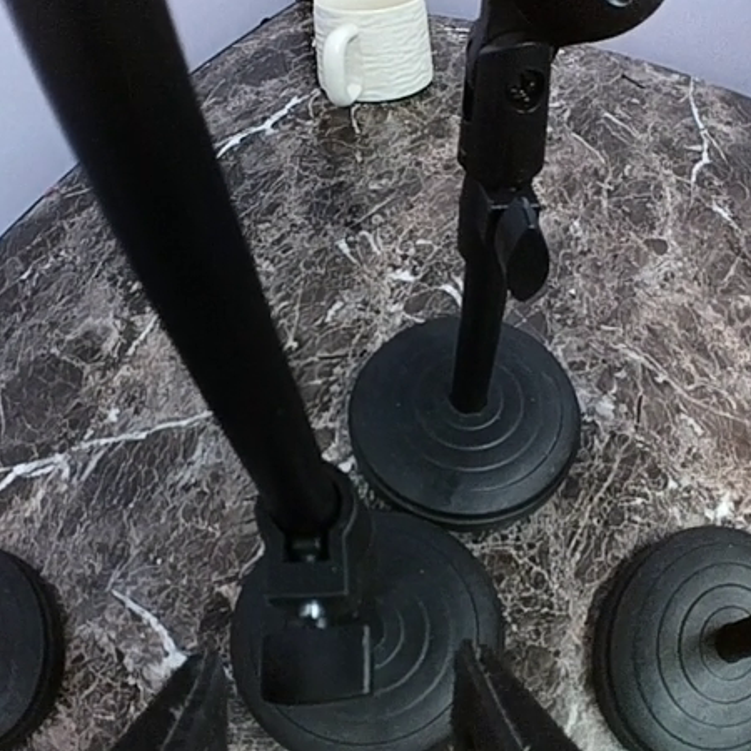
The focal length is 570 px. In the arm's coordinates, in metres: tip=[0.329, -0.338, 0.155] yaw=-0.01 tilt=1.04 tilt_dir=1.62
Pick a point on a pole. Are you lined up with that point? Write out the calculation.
Pole: at (97, 27)
Where the gripper would land if lowered straight down: (340, 676)
Error right in the picture ≈ -0.005 m
Error up in the picture ≈ 0.028 m
Picture right, in the arm's axes = (cos(yaw), sin(yaw)) = (cos(-0.01), sin(-0.01)) = (1.000, -0.010)
Picture up, in the arm's axes = (-sin(yaw), cos(yaw)) = (0.010, 1.000)
Move = error right × picture right + error up × picture up = -0.005 × (1.000, -0.010) + 0.028 × (0.010, 1.000) = (-0.005, 0.028) m
Goal = tip + move = (0.329, -0.338) + (-0.005, 0.028) = (0.324, -0.310) m
Distance to move = √((-0.005)² + 0.028²) = 0.028 m
Lined up (within 0.02 m)? 0.028 ≥ 0.02, so no
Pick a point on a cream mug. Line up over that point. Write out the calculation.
Cream mug: at (371, 20)
Where the gripper would land if lowered straight down: (340, 676)
Error right in the picture ≈ 0.028 m
Error up in the picture ≈ 0.430 m
Picture right, in the arm's axes = (cos(yaw), sin(yaw)) = (cos(-0.01), sin(-0.01)) = (1.000, -0.010)
Picture up, in the arm's axes = (-sin(yaw), cos(yaw)) = (0.010, 1.000)
Move = error right × picture right + error up × picture up = 0.028 × (1.000, -0.010) + 0.430 × (0.010, 1.000) = (0.032, 0.430) m
Goal = tip + move = (0.329, -0.338) + (0.032, 0.430) = (0.361, 0.092) m
Distance to move = √(0.032² + 0.430²) = 0.431 m
Lined up already (within 0.02 m)? 0.431 ≥ 0.02, so no
